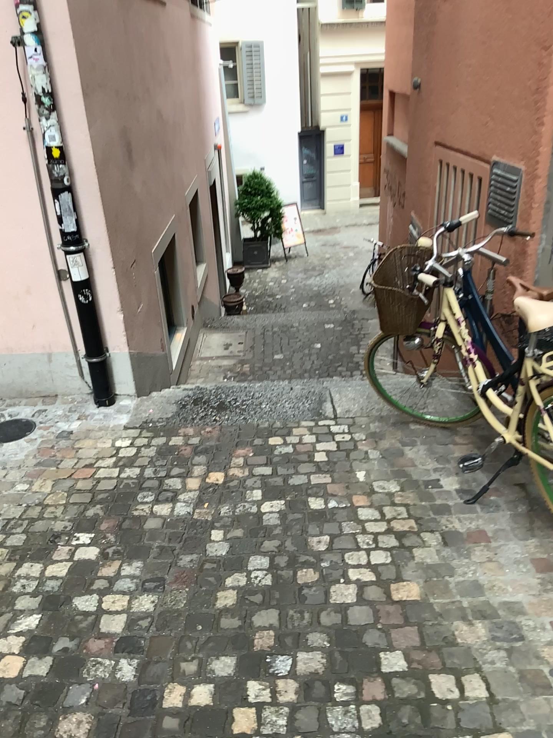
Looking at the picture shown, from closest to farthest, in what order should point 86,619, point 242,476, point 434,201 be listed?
point 86,619
point 242,476
point 434,201

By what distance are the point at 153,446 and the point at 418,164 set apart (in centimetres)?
293

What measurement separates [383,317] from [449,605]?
1.32 meters

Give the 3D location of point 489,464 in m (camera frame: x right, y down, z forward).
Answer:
(1.00, 0.48, 2.85)

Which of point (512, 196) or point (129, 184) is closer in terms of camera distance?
point (512, 196)

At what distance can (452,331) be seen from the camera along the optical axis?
2.83 m

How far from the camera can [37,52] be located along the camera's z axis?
3.03m

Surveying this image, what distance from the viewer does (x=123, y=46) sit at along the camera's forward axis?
379 centimetres

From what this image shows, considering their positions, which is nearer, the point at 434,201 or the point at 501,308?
the point at 501,308

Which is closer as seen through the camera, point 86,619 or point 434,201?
point 86,619

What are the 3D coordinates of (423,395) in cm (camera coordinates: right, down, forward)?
(89, 20, 368)

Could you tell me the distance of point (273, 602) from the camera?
2.21m

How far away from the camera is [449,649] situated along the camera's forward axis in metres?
1.97

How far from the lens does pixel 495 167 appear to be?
3.40m

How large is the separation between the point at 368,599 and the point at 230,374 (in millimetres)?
2646

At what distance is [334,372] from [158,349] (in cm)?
136

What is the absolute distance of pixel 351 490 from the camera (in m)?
2.88

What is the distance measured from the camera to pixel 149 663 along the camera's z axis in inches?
78.2

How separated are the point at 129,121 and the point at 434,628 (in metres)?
3.42

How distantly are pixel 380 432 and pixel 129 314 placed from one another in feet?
6.04

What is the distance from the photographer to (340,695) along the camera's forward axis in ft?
6.01

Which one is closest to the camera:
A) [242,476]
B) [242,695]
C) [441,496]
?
[242,695]

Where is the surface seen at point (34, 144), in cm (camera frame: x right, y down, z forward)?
(-126, -113, 321)
